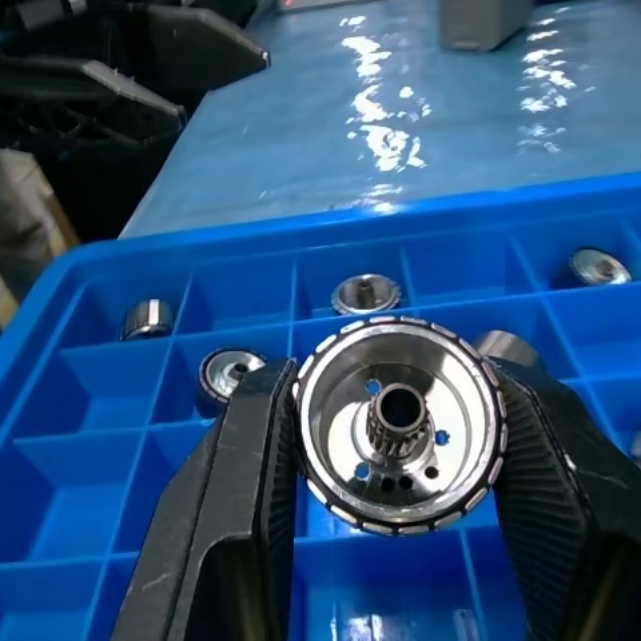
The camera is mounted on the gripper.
**Question:** Please work out how wide the shiny toothed roller is.
**Answer:** The real width of the shiny toothed roller is roughly 32 mm.

**Question:** please estimate depth for the shiny toothed roller
**Answer:** The depth of the shiny toothed roller is 85 mm.

